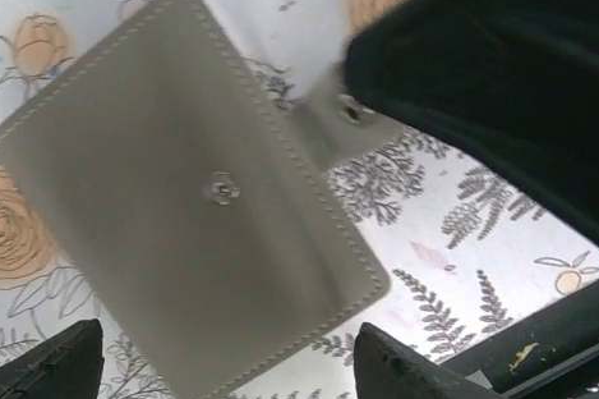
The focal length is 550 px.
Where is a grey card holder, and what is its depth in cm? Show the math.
Pixel: (152, 154)
Endpoints: (83, 55), (297, 350)
Apparent size = √((297 − 83)² + (350 − 55)²) = 364 px
Physical size ≈ 10.4 cm
Distance = focal length × physical size ÷ apparent size = 550 × 10.4 ÷ 364 = 15.7 cm
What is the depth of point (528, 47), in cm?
8.2
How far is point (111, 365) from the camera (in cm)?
18.7
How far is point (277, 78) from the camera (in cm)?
17.1
